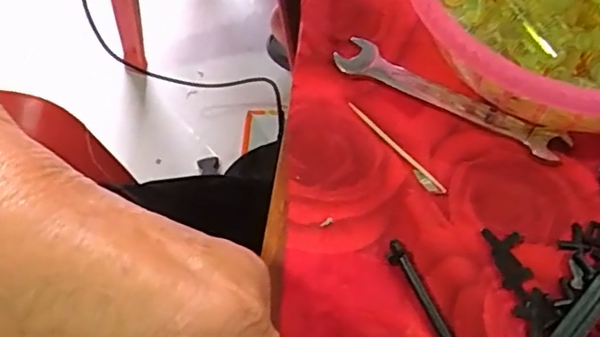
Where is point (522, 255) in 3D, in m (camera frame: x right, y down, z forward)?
(0.094, 0.037, 0.241)

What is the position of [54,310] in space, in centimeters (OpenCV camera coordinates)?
(-5.3, 3.1, 12.3)

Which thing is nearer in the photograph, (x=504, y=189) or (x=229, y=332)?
(x=229, y=332)

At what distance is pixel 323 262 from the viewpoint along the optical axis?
241mm

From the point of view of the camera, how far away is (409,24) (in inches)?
11.69

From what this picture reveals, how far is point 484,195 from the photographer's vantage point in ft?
0.831

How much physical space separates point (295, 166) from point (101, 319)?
149 millimetres

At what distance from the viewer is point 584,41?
9.90 inches

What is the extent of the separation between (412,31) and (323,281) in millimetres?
140

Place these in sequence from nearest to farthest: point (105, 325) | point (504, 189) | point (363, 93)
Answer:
point (105, 325) → point (504, 189) → point (363, 93)

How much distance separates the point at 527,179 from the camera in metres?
0.257

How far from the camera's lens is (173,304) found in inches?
5.05

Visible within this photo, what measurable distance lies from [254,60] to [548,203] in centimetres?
74.0

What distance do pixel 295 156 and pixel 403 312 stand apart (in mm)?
85

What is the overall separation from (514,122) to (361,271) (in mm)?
104

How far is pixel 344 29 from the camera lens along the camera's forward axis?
297mm

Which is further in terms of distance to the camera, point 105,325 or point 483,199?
point 483,199

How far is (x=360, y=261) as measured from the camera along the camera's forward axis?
0.797ft

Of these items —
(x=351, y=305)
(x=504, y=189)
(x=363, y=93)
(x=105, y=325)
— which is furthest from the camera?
(x=363, y=93)

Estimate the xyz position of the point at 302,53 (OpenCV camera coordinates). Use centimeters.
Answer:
(0.1, -5.8, 28.6)

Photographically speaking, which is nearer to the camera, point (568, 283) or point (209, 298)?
point (209, 298)

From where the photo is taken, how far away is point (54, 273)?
0.410 ft

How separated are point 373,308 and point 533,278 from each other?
69 mm
